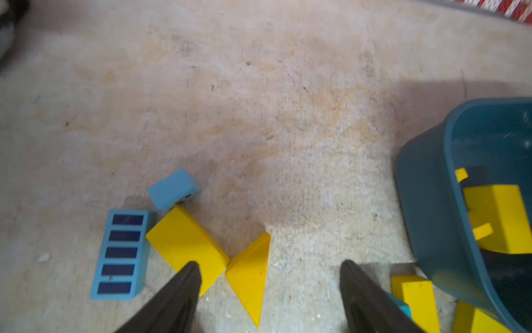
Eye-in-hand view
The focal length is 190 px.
To place the striped blue block seen at <121, 253> at the yellow wedge, which direction across the image would it travel, left or right? -> right
So in this frame, is the yellow brick seen at <184, 244> off to the left or the right of the gripper? -> left
Would moving the gripper ahead by 0.026 metres carry its fingertips past the yellow brick seen at <184, 244>? -> no
